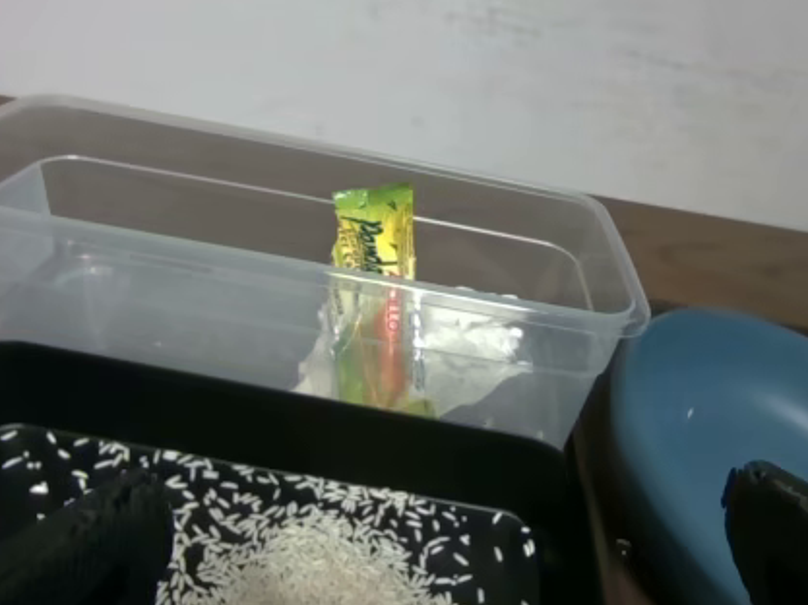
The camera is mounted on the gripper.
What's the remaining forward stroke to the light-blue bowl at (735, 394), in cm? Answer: Looks like 23.0 centimetres.
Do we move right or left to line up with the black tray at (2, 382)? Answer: I'm going with left.
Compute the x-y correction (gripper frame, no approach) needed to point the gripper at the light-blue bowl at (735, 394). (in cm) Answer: Go 17.1 centimetres right and 15.2 centimetres down.
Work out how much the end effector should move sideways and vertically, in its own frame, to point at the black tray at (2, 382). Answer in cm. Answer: Move 18.6 centimetres left and 8.4 centimetres down.
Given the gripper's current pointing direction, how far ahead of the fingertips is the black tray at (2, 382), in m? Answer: 0.145 metres.
